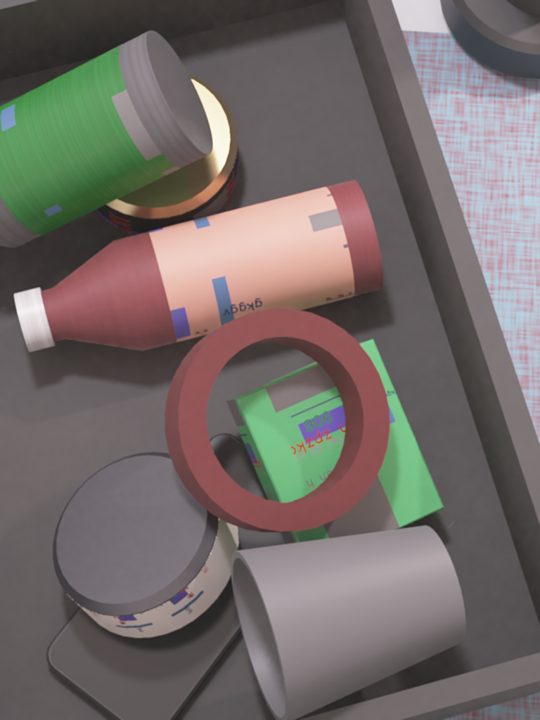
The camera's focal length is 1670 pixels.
depth from camera for the spot at pixel (76, 280)
[1] 52.6 cm [2] 82.1 cm
-> [2] 82.1 cm
From where this photo was taken, how far away is the cup at pixel (344, 613)?
[1] 192.3 cm [2] 71.2 cm [3] 43.3 cm [4] 117.0 cm
-> [2] 71.2 cm
Camera distance of the spot at pixel (153, 649)?
[1] 126.8 cm [2] 80.3 cm [3] 200.0 cm [4] 50.9 cm
-> [2] 80.3 cm
